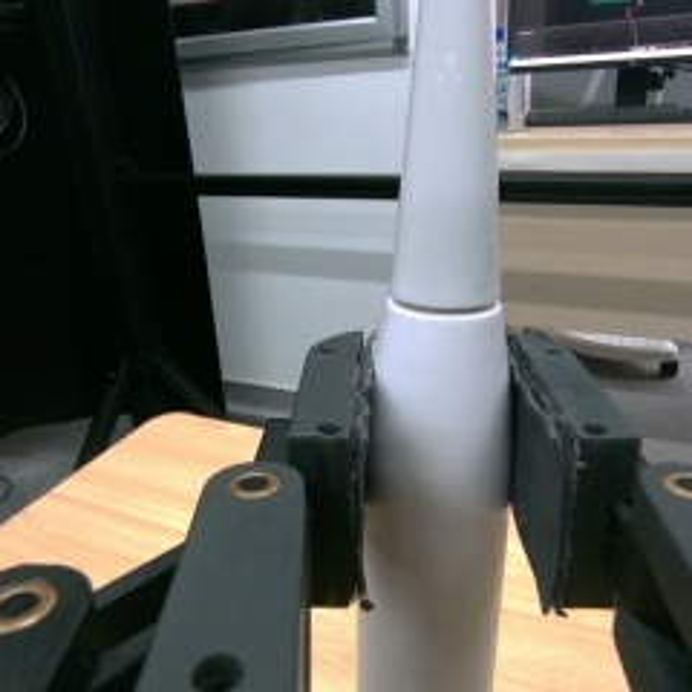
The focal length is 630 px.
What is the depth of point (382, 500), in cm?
9.5
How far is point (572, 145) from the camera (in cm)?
121.7
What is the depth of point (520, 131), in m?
1.40
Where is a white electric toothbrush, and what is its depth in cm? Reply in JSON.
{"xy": [436, 506], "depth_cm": 9.3}
